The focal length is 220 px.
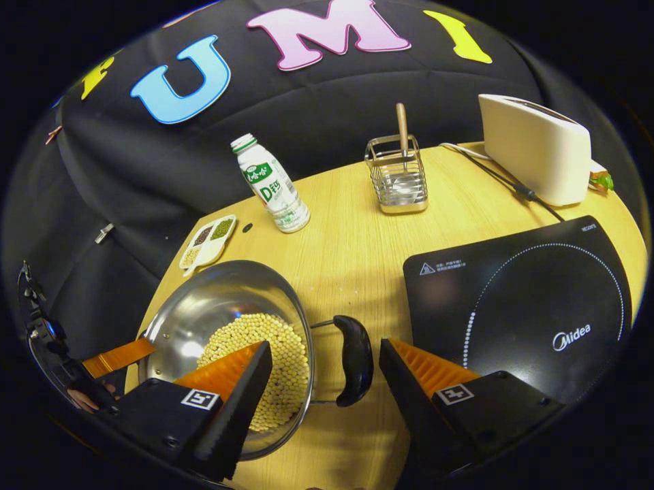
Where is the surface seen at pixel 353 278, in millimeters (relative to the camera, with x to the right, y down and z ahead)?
(34, 48, 271)

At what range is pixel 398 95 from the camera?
430 mm

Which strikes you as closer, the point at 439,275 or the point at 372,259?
the point at 439,275

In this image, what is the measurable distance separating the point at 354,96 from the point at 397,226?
432mm

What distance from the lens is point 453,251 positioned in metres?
0.19

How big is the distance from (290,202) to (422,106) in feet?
1.62

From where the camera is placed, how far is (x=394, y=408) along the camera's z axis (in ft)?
0.44

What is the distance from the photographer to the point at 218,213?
2.008ft

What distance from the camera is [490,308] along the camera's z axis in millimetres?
131

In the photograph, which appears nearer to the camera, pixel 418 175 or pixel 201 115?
pixel 418 175

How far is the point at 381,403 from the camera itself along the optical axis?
144 millimetres

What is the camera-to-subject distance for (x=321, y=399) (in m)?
0.17

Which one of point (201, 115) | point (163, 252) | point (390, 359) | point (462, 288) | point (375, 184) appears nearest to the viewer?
point (390, 359)

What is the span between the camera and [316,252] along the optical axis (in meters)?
0.33

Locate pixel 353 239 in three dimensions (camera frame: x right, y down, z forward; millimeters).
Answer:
(39, -10, 321)

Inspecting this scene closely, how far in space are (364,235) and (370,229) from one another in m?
0.02

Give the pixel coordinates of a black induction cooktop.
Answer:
(519,306)

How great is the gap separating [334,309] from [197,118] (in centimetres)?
65.2
